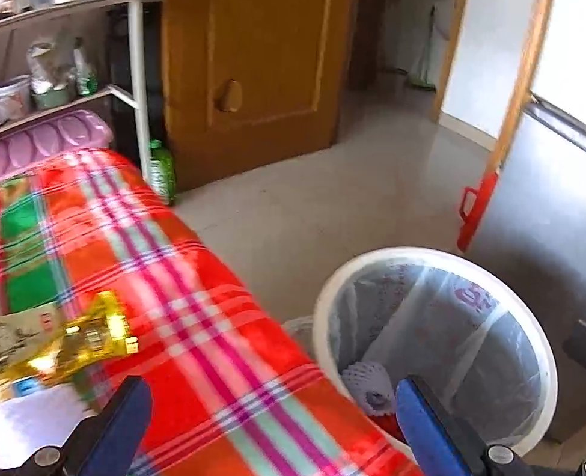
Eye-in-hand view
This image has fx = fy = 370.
Q1. How far apart, point to point, are the spot at pixel column 244, row 180 and the red plaid tablecloth located at column 220, row 338? Round it.
A1. 122 cm

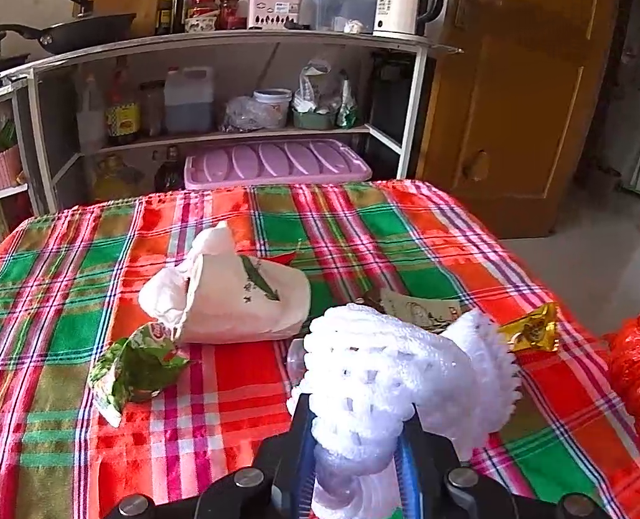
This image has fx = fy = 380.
Q2. How far apart, point to point, are the white paper bag located at column 238, row 299 and the green wrapper located at column 132, row 367? Round it.
A2. 7 cm

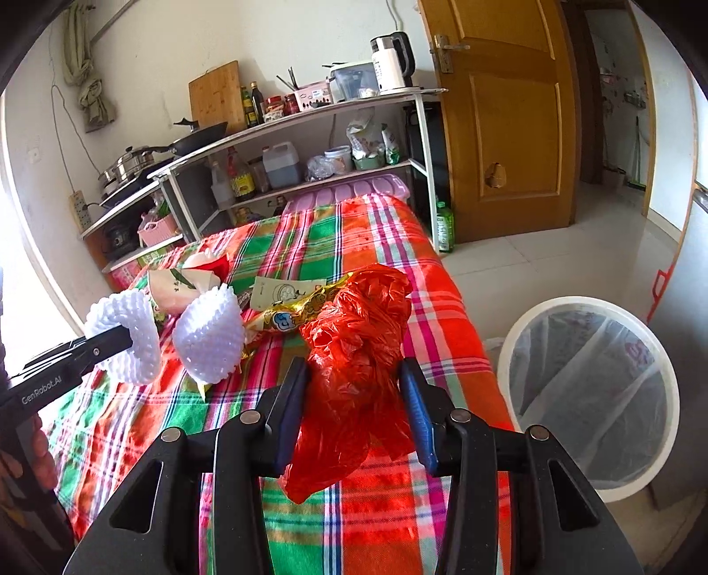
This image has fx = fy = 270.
Q3. How far apart, point to point, are the gold snack wrapper located at column 301, row 314 and the crumpled red plastic bag located at column 359, row 354? Round it.
A3. 12 cm

